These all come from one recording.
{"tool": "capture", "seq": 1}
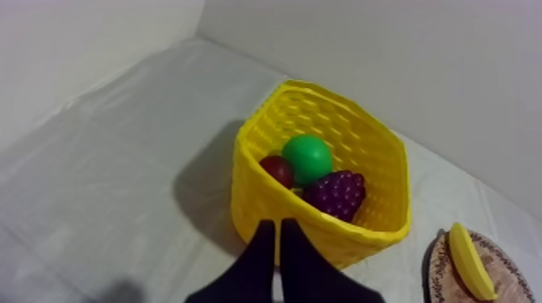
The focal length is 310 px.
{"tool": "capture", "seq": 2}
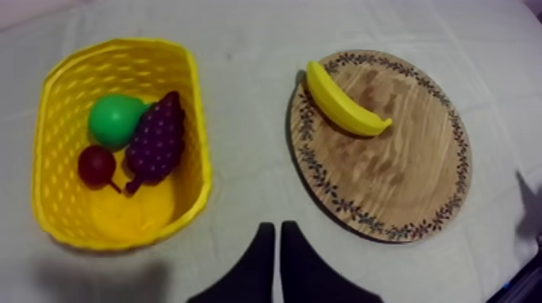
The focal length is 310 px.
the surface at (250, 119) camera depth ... 16.5 inches
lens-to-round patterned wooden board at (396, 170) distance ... 15.6 inches
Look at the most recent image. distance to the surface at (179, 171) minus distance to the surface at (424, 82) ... -4.0 inches
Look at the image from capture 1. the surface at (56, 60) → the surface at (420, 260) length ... 23.0 inches
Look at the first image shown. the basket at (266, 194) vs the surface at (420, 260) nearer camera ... the basket at (266, 194)
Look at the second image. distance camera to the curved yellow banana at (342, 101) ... 14.9 inches
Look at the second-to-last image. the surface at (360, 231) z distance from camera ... 9.4 inches
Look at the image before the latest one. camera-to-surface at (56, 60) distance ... 13.9 inches
